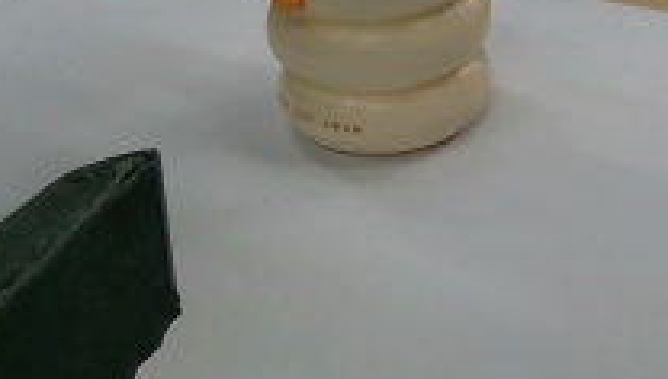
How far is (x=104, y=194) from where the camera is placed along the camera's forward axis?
81 mm

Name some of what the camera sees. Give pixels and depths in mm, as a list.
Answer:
- cup (380, 20): 279 mm

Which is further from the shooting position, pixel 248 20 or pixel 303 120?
pixel 248 20

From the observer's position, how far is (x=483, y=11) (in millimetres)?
297

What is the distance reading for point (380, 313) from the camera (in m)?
0.244

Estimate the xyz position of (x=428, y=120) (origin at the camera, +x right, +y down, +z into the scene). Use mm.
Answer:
(42, -31, 304)

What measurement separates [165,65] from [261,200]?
161 mm

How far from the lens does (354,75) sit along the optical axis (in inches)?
11.41

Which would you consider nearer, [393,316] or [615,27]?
[393,316]

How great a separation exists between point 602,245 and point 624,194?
0.111 ft

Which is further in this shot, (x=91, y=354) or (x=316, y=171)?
(x=316, y=171)

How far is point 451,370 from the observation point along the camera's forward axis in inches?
8.67

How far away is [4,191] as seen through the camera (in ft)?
1.116

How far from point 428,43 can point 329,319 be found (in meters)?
0.119

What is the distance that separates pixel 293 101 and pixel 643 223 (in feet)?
0.527

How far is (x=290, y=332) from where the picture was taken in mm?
243

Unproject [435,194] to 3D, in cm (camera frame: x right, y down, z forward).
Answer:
(4.3, 0.2, 29.2)

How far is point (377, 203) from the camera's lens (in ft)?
0.961
